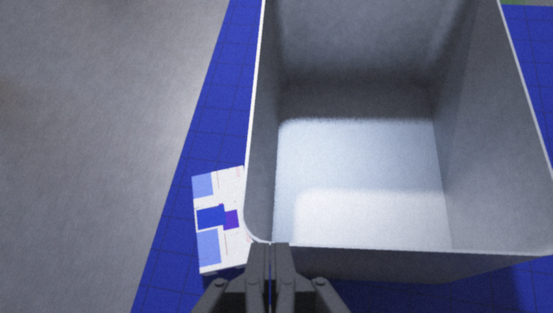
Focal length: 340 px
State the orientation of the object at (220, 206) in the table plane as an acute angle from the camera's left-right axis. 79 deg
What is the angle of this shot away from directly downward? 26 deg
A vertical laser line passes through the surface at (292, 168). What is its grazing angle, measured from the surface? 90 deg
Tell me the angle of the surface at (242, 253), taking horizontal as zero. 0 deg
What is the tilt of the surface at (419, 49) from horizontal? 90 deg
